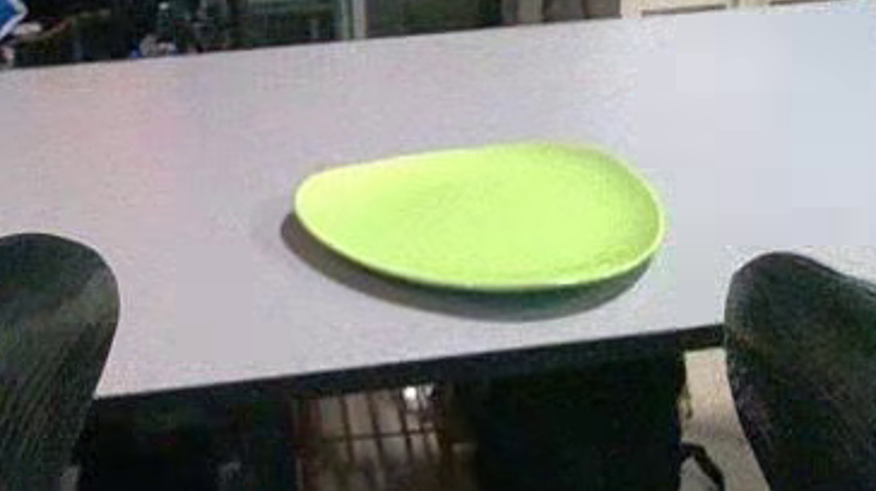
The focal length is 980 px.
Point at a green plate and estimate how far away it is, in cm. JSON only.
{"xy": [484, 215], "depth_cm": 56.5}
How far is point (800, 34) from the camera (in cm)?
95.3
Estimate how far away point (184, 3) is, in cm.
134.2
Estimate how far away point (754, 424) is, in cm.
9.8
